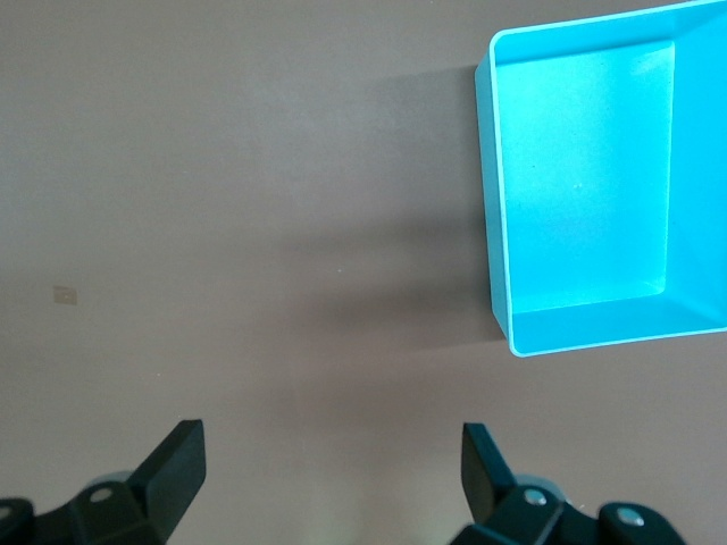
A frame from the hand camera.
(1) how far away is point (78, 468) from the camera in this shot
Report lengths in cm. No need to be exact. Answer in JSON.
Solution: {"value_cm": 62}
(2) Distance between point (534, 117) and point (244, 158) please
Report lengths in cm. No need to be exact. Answer in JSON.
Solution: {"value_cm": 34}
(3) Range to point (534, 117)? Report lengths in cm. No need to be exact. Answer in JSON.
Solution: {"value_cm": 50}
(4) what is distance of point (608, 270) to the camera
Report lengths in cm. No need to be exact. Answer in JSON.
Solution: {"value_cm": 55}
(5) What's the range from the camera to point (226, 24)? Report lengths in cm. No need to be exact. Answer in JSON.
Solution: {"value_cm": 48}
